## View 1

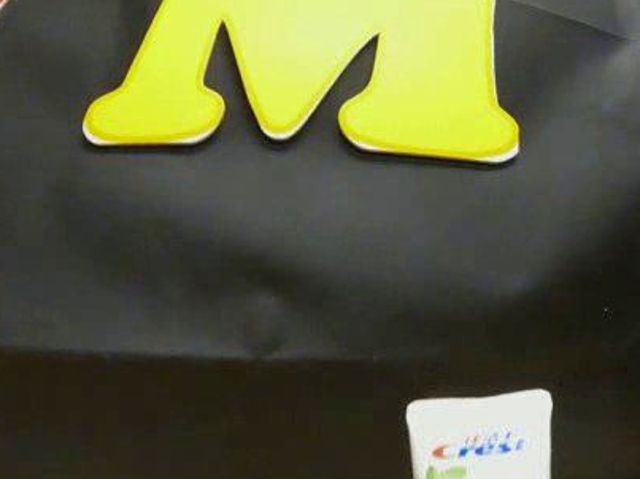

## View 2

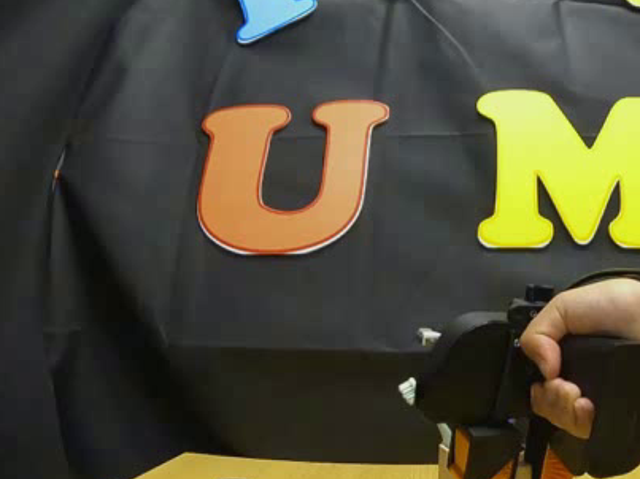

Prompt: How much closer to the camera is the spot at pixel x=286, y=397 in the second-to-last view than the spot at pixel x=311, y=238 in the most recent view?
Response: 39 cm.

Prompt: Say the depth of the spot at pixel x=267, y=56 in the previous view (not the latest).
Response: 38 cm.

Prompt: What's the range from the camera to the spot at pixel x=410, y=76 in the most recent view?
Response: 79 cm.

